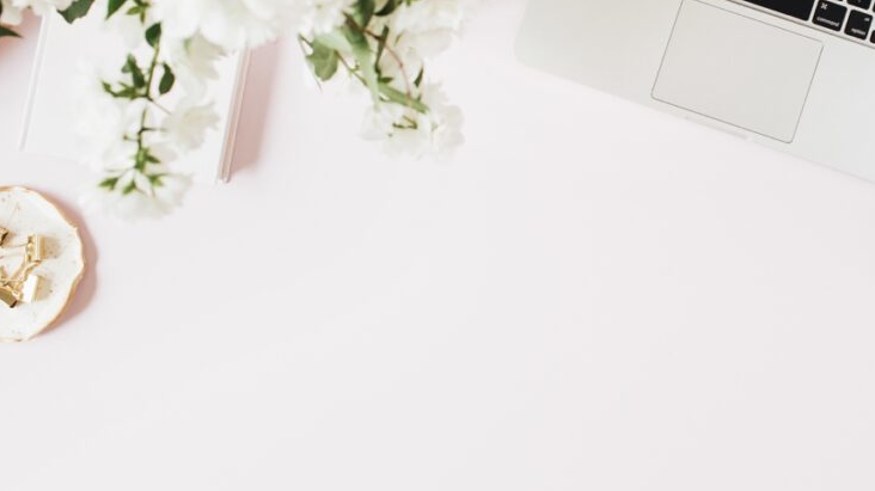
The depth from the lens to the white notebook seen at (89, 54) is 0.897 m.
